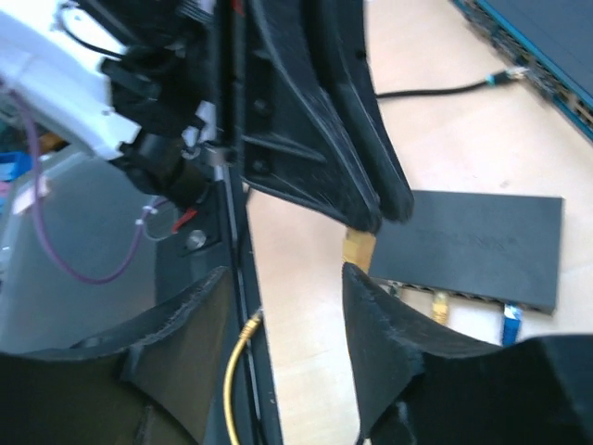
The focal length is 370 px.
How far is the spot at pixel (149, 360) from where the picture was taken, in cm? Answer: It's 7 centimeters away.
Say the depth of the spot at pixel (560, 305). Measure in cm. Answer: 30 centimeters.
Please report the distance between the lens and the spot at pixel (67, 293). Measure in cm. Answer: Roughly 60 centimeters.
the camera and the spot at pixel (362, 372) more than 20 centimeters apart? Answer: Nope
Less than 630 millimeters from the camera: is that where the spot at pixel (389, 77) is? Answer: Yep
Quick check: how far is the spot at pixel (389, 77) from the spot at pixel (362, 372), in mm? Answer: ~477 millimeters
